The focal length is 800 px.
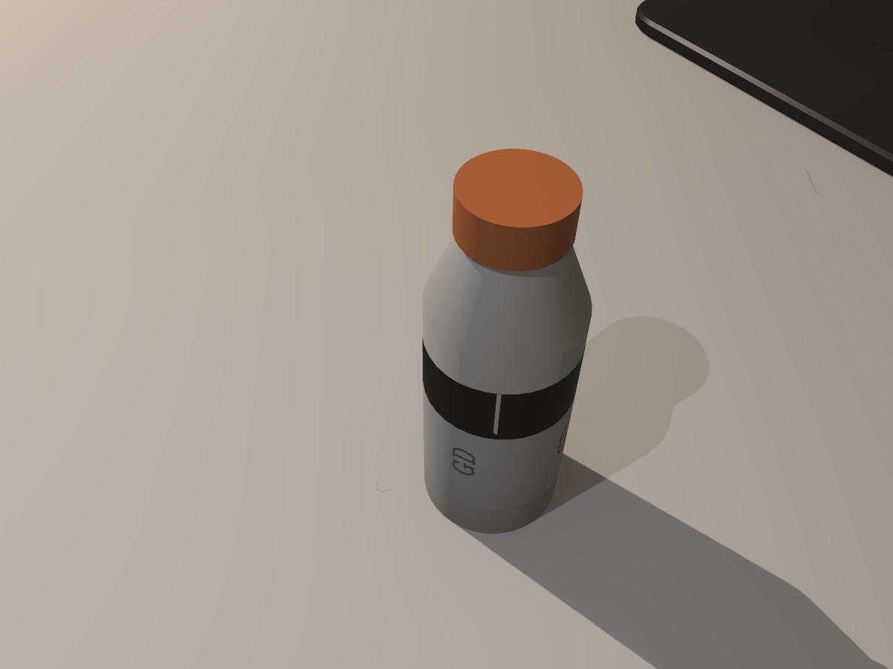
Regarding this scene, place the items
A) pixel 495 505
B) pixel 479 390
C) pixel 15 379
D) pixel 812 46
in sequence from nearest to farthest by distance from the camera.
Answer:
pixel 479 390, pixel 495 505, pixel 15 379, pixel 812 46

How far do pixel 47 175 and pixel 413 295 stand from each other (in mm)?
196

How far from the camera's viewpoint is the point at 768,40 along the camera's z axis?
0.468 m

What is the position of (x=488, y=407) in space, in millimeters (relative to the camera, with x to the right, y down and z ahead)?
(11, 19, 211)

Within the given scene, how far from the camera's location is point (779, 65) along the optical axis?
448mm

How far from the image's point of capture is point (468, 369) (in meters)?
0.202

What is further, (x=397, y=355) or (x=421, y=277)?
(x=421, y=277)

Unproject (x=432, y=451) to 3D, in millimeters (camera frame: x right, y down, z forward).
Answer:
(-4, 36, 244)

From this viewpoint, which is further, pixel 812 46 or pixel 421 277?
pixel 812 46

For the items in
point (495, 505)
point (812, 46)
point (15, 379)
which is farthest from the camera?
point (812, 46)

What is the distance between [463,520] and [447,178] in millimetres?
189

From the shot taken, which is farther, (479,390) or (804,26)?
(804,26)

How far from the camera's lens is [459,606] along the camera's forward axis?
242 millimetres

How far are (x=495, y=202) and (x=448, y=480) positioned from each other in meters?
0.099

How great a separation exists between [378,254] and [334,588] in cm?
15.4

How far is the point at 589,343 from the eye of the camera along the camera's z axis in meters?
0.316

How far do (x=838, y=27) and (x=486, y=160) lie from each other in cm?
39.3

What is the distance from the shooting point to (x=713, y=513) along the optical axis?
26.5cm

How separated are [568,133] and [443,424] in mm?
239

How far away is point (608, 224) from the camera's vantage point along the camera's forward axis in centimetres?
36.6

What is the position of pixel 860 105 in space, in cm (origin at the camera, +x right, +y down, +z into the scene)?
(21.8, -12.0, 42.0)

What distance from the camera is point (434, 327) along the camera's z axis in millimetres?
204

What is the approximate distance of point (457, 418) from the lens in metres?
0.220
